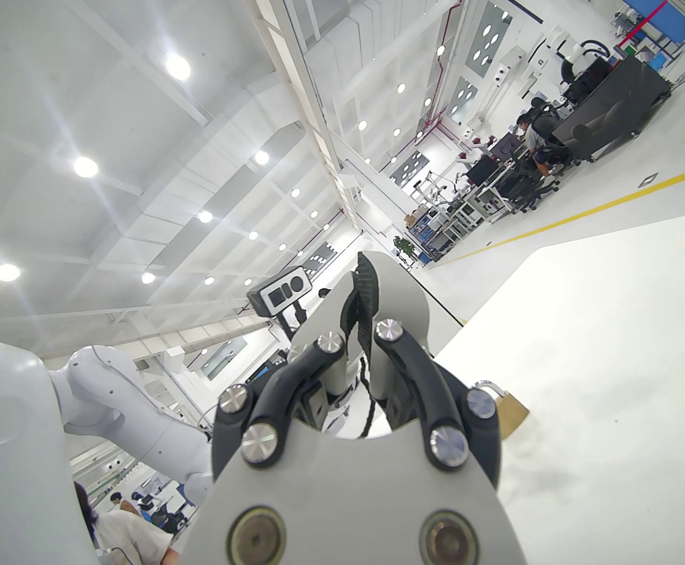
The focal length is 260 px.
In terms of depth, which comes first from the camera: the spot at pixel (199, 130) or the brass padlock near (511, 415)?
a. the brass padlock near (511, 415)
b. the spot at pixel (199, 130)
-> a.
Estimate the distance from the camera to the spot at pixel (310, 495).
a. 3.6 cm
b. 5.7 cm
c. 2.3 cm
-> b.
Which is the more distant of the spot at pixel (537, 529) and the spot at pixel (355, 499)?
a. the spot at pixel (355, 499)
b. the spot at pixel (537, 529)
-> b.
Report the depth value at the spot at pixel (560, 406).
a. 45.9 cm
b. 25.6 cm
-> b.
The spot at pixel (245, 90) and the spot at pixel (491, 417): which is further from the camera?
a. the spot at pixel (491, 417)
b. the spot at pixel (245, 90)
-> b.
